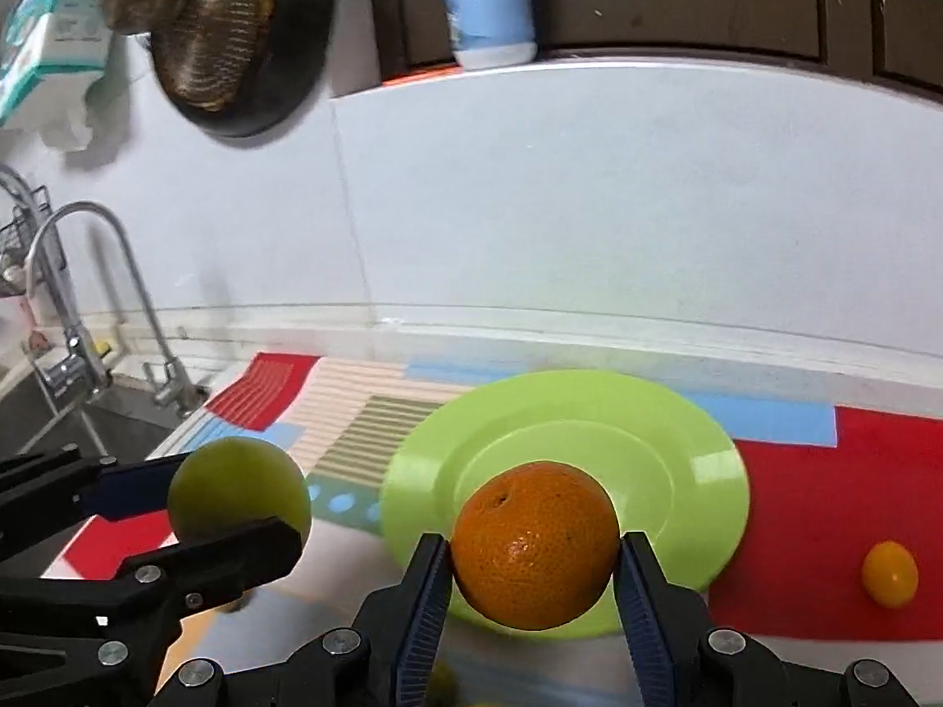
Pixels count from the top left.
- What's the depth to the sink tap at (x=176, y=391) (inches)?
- It's 17.2 in away.
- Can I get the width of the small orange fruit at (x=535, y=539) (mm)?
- About 36 mm across.
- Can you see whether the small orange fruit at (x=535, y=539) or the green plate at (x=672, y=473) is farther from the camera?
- I think the green plate.
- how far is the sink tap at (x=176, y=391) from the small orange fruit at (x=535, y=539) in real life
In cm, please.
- Roughly 50.4 cm in a straight line.
